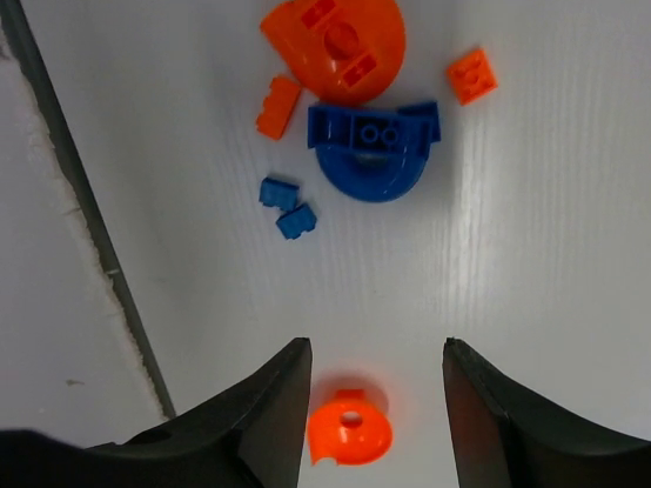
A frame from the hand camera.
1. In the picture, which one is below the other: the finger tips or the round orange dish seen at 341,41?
In the picture, the finger tips are below the round orange dish seen at 341,41.
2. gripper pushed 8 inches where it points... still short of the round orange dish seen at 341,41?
no
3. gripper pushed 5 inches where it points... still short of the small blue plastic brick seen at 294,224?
no
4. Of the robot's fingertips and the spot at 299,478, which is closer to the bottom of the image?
The spot at 299,478 is nearer the bottom of the image than the robot's fingertips.
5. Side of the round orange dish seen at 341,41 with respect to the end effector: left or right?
That's left.
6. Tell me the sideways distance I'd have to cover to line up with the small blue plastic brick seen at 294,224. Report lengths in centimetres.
My estimate is 3.7 centimetres to the left.
